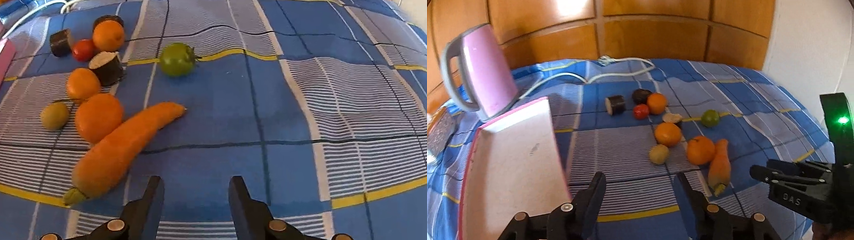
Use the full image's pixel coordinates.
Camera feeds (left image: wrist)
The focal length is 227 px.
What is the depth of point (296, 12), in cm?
26.7
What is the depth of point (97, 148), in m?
0.139
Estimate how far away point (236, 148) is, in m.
0.151
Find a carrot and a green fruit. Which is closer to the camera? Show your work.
Carrot: at (123, 144), depth ≈ 14.3 cm
Green fruit: at (177, 64), depth ≈ 19.1 cm
Comparison: 14.3 < 19.1
Answer: carrot
